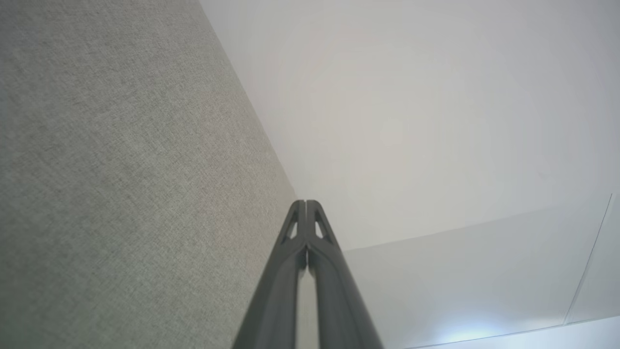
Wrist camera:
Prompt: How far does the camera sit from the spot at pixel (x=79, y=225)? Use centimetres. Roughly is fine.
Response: 13 centimetres.

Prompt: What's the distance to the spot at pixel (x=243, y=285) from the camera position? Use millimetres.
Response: 237 millimetres.

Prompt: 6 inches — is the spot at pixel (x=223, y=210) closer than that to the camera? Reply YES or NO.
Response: NO.

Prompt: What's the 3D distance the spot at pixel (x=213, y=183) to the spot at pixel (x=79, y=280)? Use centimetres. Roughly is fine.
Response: 13 centimetres.

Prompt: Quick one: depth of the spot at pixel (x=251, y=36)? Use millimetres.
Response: 524 millimetres.

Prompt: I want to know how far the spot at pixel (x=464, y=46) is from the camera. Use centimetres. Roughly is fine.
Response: 45 centimetres.

